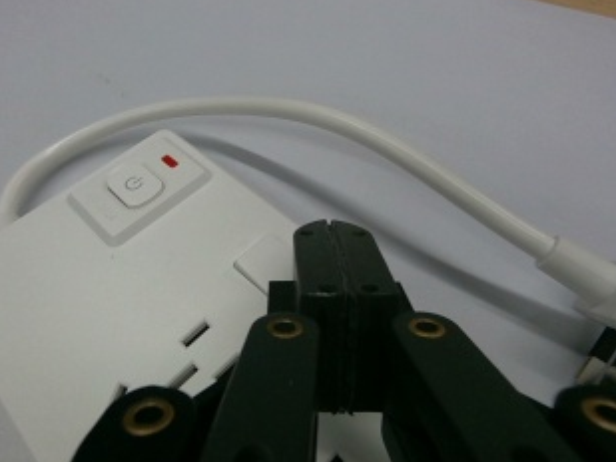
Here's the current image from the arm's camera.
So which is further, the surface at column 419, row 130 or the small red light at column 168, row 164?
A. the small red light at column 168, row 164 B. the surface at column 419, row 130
B
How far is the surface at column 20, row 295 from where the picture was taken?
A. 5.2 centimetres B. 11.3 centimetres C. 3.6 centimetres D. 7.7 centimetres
B
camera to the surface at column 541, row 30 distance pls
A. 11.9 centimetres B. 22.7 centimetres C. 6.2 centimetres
B
